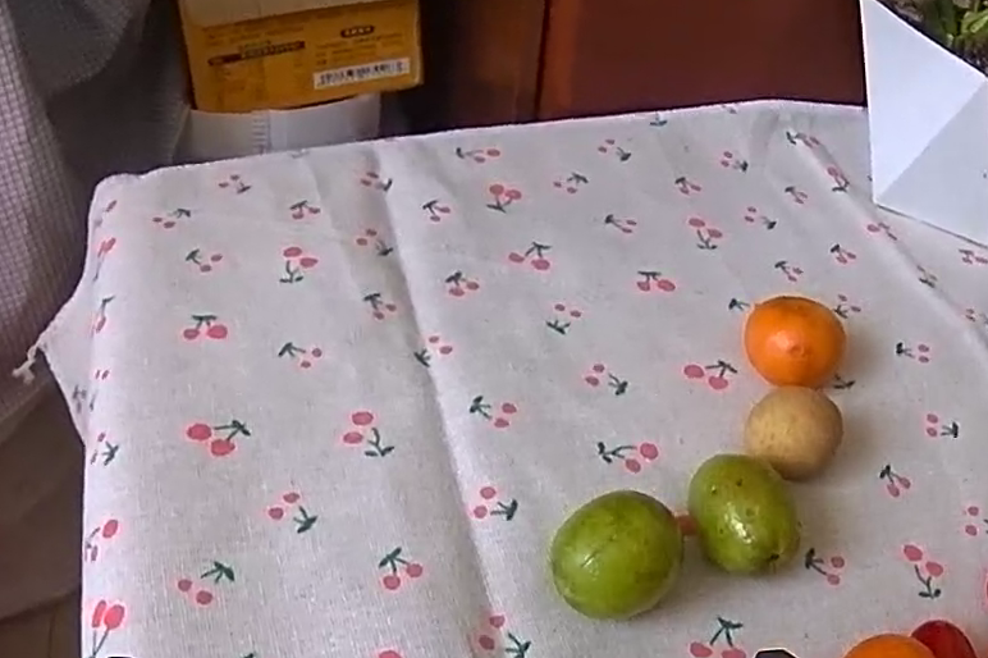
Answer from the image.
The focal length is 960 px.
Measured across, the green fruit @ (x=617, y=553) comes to 3.3 centimeters.
